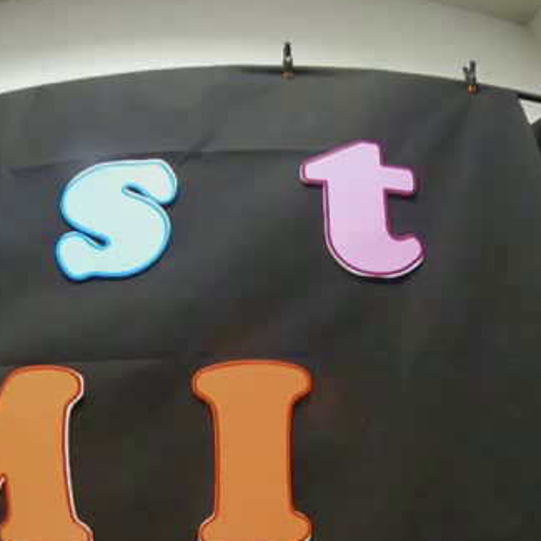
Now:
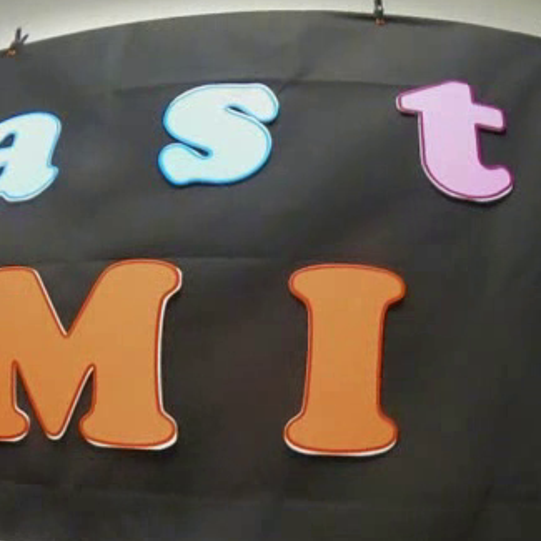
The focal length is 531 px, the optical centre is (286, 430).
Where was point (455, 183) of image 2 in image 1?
[361, 260]
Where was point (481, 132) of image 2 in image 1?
[390, 198]
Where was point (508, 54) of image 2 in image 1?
[421, 104]
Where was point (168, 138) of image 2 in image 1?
[66, 226]
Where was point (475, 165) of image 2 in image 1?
[383, 237]
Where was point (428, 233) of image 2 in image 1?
[334, 317]
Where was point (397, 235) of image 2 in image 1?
[301, 322]
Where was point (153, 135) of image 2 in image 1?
[51, 222]
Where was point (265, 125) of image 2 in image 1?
[163, 207]
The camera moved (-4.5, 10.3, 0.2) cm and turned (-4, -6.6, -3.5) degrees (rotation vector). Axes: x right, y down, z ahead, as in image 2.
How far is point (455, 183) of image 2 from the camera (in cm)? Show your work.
In image 1: (361, 260)
Lens distortion: too large to triangulate
Depth: about 72.4 cm
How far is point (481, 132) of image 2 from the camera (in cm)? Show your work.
In image 1: (390, 198)
Lens distortion: too large to triangulate
Depth: about 72.9 cm
